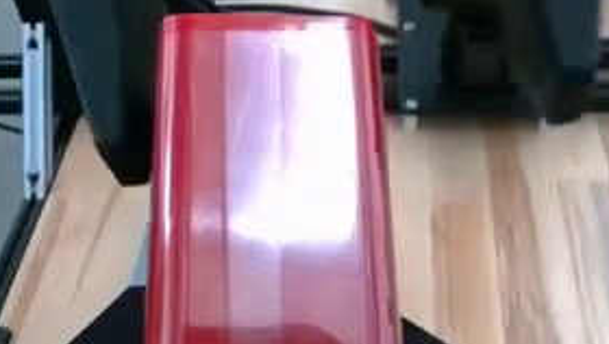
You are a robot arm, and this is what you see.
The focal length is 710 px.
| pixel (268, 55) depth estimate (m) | 0.088 |
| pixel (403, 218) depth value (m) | 0.571 |
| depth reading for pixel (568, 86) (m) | 0.091 |
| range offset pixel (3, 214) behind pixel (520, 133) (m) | 1.049 |
